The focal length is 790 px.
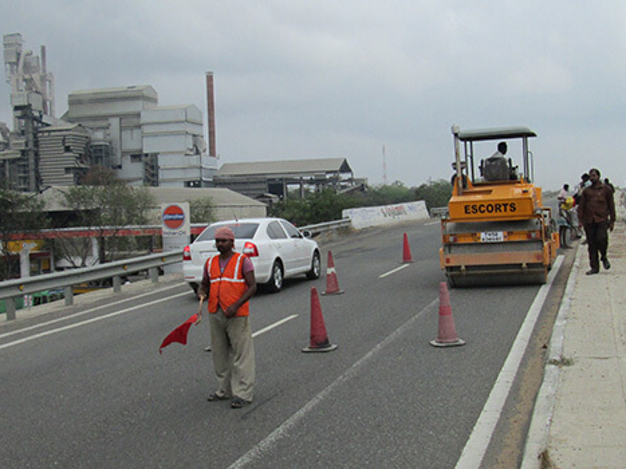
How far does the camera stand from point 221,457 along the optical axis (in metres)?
5.42

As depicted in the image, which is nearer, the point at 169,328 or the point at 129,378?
the point at 129,378

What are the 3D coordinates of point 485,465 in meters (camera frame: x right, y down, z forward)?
(1.12, 1.50, 5.11)

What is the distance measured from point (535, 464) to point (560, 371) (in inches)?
95.2

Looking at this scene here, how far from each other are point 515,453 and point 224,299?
9.05ft

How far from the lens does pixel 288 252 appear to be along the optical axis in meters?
16.5

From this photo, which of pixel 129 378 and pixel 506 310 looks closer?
pixel 129 378

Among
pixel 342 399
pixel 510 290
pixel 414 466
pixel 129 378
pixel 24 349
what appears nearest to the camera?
pixel 414 466

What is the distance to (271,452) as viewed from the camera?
18.1ft

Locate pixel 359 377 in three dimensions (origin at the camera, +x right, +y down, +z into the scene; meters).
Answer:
(0.46, 1.40, 7.70)

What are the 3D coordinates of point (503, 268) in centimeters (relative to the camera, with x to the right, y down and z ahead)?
(337, 61, 1401)

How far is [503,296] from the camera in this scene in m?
13.1

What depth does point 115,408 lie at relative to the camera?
6894 mm

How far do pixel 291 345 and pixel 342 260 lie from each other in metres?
13.3

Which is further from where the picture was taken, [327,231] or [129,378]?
[327,231]

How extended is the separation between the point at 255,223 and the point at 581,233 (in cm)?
1230

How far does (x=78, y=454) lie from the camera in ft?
18.3

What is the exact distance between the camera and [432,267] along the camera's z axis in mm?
19035

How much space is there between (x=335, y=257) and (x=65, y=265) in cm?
4159

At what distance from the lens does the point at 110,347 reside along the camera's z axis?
33.1 feet

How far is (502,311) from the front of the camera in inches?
453

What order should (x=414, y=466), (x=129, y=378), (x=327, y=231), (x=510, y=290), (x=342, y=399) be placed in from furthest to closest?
(x=327, y=231) → (x=510, y=290) → (x=129, y=378) → (x=342, y=399) → (x=414, y=466)

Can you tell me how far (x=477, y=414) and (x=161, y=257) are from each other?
13424mm
